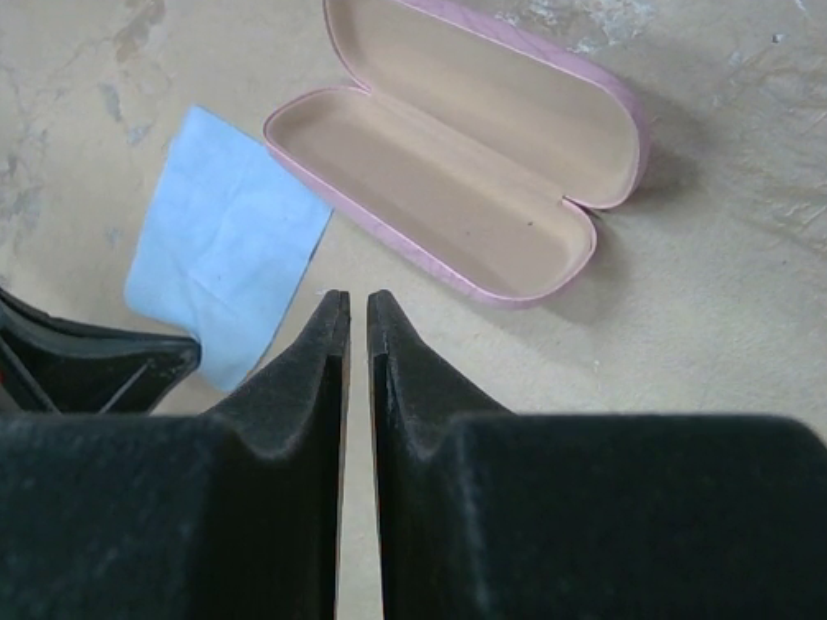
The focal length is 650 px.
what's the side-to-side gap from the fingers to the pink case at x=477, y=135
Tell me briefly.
About 52 millimetres right, I think.
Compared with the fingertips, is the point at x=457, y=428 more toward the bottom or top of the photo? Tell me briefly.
The point at x=457, y=428 is nearer the bottom of the photo than the fingertips.
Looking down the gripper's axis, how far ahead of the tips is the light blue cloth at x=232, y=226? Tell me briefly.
I'd say 158 millimetres.
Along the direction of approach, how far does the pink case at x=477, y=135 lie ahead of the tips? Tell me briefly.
Still 130 millimetres.
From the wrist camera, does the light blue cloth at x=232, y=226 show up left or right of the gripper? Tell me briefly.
The answer is left.
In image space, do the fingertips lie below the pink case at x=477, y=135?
Yes.
